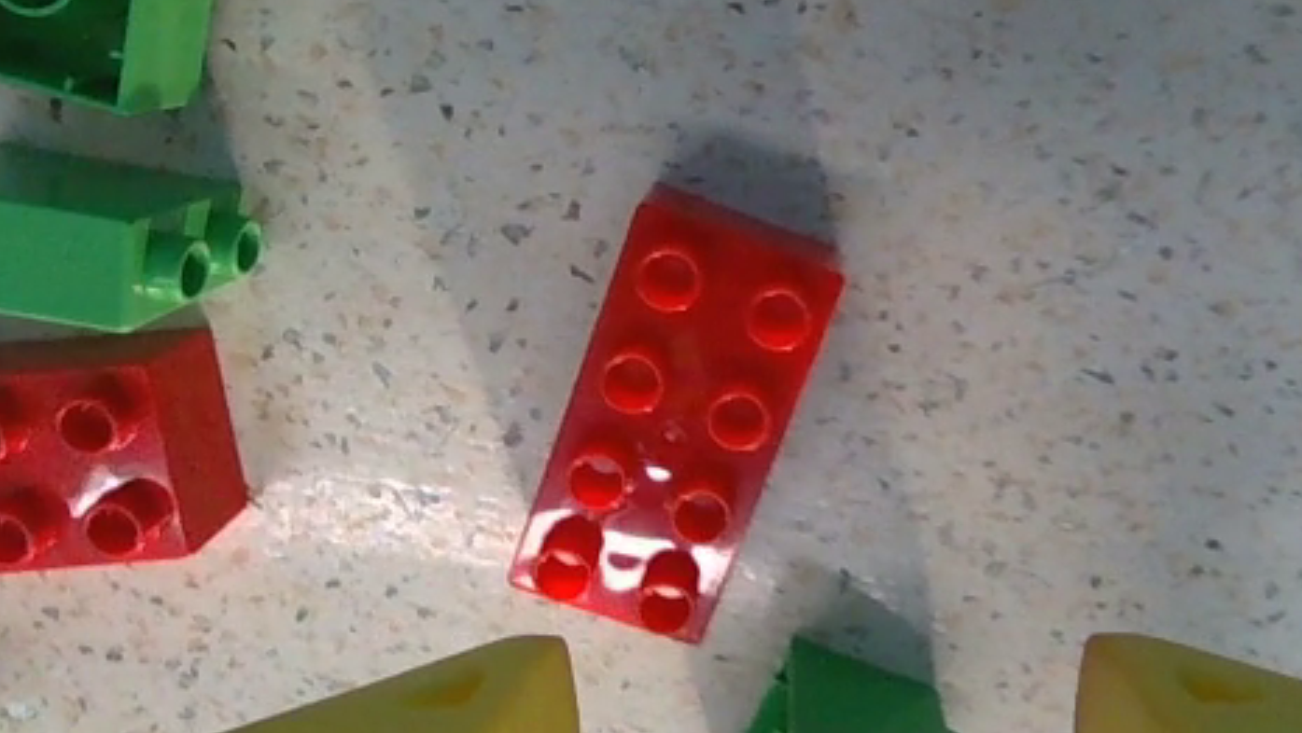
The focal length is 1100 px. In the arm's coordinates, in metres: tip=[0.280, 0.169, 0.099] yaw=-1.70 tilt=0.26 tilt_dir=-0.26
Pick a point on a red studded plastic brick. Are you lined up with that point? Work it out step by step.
Red studded plastic brick: at (68, 454)
Going straight down, the gripper lands at: (807, 428)
Gap right in the picture ≈ -0.108 m
Gap up in the picture ≈ -0.002 m
Picture right, in the arm's axes = (cos(yaw), sin(yaw)) = (cos(-1.70), sin(-1.70)) = (-0.129, -0.992)
Picture up, in the arm's axes = (-sin(yaw), cos(yaw)) = (0.992, -0.129)
Move = gap right × picture right + gap up × picture up = -0.108 × (-0.129, -0.992) + (-0.002) × (0.992, -0.129) = (0.012, 0.107) m
New position = tip + move = (0.280, 0.169) + (0.012, 0.107) = (0.292, 0.276) m
Distance to move = √(0.012² + 0.107²) = 0.108 m
Lined up (within 0.02 m)? 0.108 ≥ 0.02, so no
